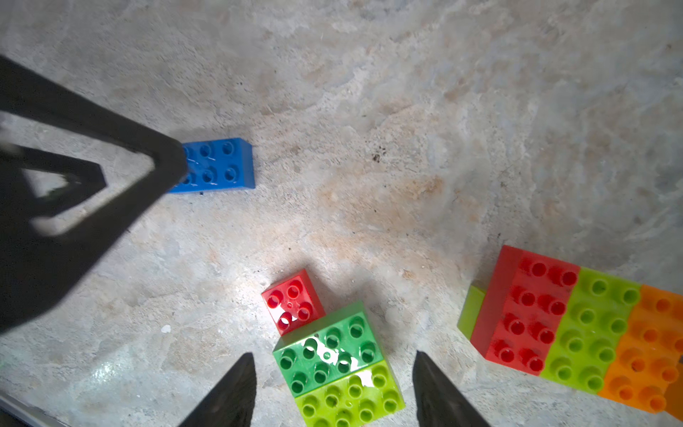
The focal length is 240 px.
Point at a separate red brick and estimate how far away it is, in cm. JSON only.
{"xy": [532, 283], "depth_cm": 13.6}
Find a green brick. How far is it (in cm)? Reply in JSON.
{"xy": [603, 298], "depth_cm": 13.0}
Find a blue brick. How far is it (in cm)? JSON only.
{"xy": [219, 161], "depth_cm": 16.6}
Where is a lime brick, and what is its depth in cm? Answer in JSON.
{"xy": [361, 397], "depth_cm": 15.0}
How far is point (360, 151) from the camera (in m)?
0.18
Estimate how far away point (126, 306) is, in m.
0.21
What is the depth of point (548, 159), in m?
0.17
